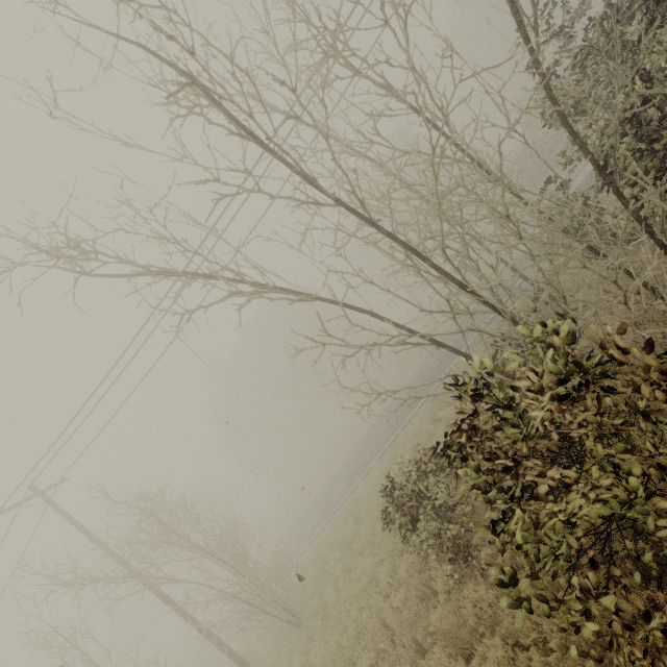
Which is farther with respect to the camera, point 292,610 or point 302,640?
point 292,610

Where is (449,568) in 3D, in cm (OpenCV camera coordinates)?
(242, 489, 695)

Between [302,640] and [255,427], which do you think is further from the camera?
[255,427]

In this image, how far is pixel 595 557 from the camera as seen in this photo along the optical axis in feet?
11.5

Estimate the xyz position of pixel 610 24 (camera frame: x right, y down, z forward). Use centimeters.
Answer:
(530, -591, 638)

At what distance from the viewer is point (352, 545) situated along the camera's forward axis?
13008 millimetres

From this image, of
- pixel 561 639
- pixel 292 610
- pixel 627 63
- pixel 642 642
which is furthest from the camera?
pixel 292 610

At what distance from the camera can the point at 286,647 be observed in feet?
38.8

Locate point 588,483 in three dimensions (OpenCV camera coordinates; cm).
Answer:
(240, 141, 314)

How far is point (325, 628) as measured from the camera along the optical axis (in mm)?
10672

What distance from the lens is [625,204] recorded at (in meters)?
5.04

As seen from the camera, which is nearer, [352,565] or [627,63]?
[627,63]

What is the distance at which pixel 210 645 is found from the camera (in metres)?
23.8

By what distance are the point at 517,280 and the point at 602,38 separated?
1125cm

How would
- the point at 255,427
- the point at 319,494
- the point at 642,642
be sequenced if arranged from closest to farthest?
the point at 642,642 → the point at 319,494 → the point at 255,427

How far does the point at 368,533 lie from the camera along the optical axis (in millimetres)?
12484

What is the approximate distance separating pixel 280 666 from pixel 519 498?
515 inches

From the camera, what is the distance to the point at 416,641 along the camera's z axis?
283 inches

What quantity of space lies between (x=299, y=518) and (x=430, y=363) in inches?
620

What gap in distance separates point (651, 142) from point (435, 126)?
347 centimetres
